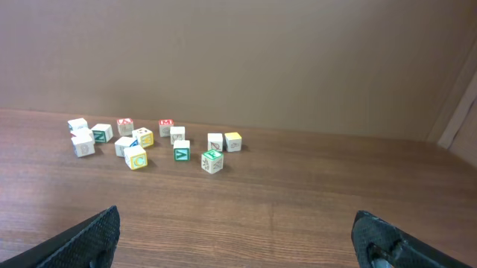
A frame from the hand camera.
The approach depth from the fingertips to the baseball cube at (143, 134) is about 37.6 centimetres.
Measured sideways from the fingers, the position of the baseball cube at (143, 134) is 19.2 centimetres left.
The green-faced cube at (181, 144) is located 39.0 centimetres from the end effector's fingertips.
